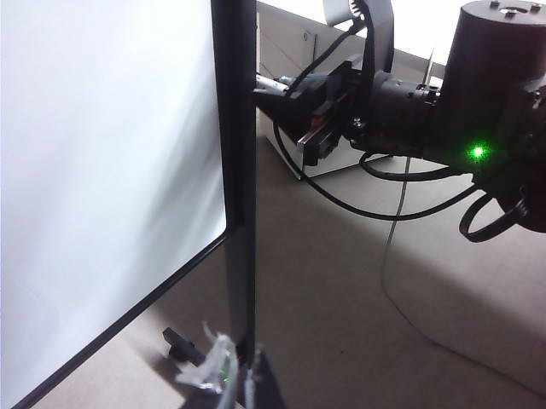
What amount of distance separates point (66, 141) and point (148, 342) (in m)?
0.988

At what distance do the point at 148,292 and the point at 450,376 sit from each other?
0.928 meters

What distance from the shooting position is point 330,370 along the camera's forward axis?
40.58 inches

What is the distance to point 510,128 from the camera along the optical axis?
0.250 meters

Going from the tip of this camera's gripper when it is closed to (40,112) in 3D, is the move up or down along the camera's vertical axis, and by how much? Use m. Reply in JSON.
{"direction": "up", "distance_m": 0.093}

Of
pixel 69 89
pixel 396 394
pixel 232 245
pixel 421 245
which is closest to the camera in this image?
pixel 69 89

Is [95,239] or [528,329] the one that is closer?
[95,239]

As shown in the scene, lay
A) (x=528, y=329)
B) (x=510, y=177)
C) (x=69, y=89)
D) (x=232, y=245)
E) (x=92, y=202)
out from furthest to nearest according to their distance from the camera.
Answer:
(x=528, y=329) → (x=232, y=245) → (x=92, y=202) → (x=510, y=177) → (x=69, y=89)

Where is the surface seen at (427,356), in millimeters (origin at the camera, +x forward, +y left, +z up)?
(1059, -401, -412)

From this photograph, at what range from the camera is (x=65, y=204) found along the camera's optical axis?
270 millimetres

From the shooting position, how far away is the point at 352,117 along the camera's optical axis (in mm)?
318

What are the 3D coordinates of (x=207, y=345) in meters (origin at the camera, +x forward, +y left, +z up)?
(1.093, 0.204, -0.395)

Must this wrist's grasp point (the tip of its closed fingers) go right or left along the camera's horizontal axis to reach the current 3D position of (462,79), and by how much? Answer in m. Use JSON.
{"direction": "right", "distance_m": 0.128}

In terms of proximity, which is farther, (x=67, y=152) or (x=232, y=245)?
(x=232, y=245)

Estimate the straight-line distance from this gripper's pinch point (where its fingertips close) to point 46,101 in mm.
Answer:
210

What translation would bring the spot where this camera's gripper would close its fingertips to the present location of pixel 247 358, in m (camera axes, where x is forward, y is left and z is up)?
(0.620, 0.050, -0.244)

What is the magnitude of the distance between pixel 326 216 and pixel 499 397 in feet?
2.449

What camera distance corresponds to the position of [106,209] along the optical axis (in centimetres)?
30.2

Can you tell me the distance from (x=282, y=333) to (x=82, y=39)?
99.6 cm

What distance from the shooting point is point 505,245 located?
4.432 feet

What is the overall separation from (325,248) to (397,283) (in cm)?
25.9

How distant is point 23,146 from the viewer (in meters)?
0.229

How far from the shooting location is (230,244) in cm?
51.6

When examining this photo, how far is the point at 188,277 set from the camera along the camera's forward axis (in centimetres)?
126.0

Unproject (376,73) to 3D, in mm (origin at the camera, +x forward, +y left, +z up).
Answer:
(313, -78, 106)

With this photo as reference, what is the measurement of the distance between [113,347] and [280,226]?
64.9 cm

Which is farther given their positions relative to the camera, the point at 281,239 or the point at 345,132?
the point at 281,239
